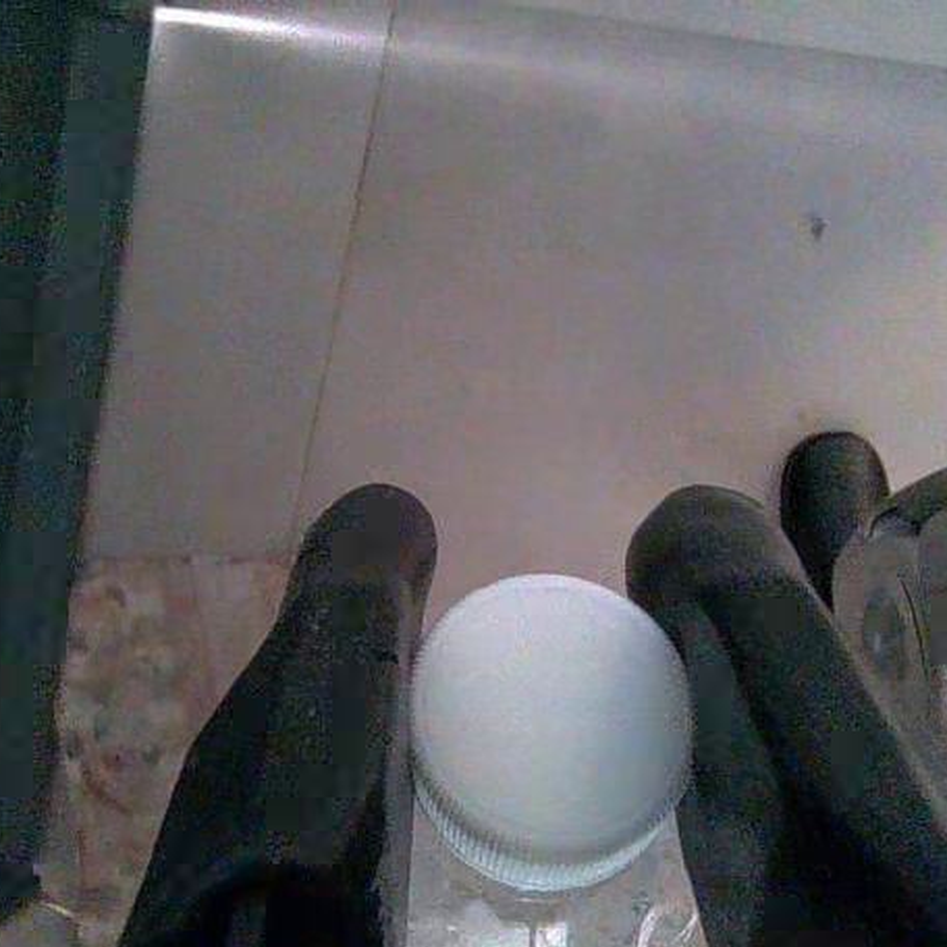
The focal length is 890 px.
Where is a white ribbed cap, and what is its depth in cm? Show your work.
Location: (551, 727)
Edges: (551, 576), (551, 889)
Size in the image = 889 - 576 = 313 px
Physical size ≈ 2.7 cm
Depth = focal length × physical size / size in the image = 890 × 2.7 / 313 = 7.7 cm
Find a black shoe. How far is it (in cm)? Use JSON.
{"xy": [835, 482], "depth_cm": 56.9}
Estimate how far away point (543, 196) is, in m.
0.620
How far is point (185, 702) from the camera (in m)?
0.701
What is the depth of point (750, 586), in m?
0.078
